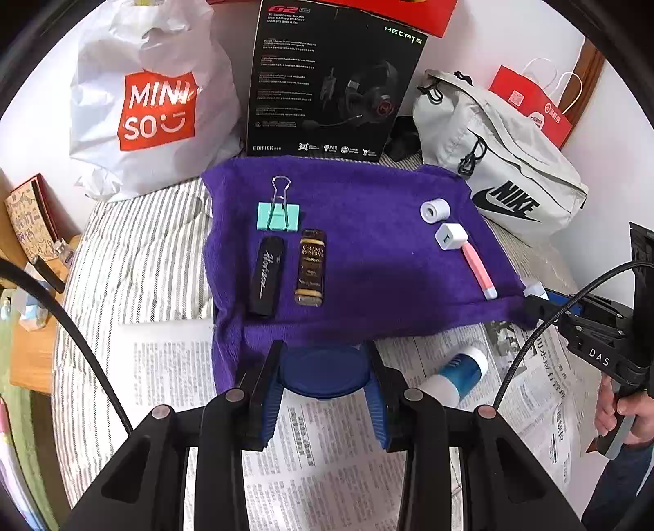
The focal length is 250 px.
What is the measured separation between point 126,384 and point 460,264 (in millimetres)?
368

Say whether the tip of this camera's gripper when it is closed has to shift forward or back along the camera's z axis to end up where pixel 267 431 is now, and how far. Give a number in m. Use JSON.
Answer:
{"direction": "back", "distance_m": 0.059}

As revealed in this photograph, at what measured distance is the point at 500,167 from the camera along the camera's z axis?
27.8 cm

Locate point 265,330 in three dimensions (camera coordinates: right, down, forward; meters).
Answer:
(-0.038, 0.031, 0.160)

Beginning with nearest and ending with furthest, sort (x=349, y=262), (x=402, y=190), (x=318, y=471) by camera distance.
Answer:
(x=318, y=471) < (x=349, y=262) < (x=402, y=190)

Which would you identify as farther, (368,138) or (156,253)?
(368,138)

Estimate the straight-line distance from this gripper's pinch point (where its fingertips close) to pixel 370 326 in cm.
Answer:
5.9

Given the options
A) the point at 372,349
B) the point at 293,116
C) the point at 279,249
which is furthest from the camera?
the point at 293,116

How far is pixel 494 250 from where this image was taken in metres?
0.275

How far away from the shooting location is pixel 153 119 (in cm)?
15.9

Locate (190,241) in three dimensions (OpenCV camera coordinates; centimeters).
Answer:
(-13.6, -4.3, 22.9)

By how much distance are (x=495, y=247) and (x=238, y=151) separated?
0.377 m

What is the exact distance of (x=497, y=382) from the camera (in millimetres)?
207

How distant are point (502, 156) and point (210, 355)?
17.78 inches

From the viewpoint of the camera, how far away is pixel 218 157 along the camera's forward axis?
28.1 centimetres

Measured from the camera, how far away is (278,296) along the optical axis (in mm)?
209

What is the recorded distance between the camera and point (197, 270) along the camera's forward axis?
0.214 m

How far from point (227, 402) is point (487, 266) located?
13.14 inches

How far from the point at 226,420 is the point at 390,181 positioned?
32.2cm

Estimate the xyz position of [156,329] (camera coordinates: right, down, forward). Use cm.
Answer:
(-14.0, 3.8, 17.4)

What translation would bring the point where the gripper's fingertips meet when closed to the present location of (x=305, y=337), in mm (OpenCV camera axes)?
(-12, 2, 38)

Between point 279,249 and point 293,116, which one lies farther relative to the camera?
point 293,116

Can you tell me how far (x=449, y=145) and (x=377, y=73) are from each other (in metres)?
0.150

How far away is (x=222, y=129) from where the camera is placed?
0.244m

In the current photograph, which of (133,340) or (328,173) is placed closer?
(133,340)

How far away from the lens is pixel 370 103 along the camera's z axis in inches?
10.77

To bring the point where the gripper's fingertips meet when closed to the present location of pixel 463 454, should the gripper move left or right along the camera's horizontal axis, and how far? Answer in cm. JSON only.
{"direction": "right", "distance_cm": 4.7}
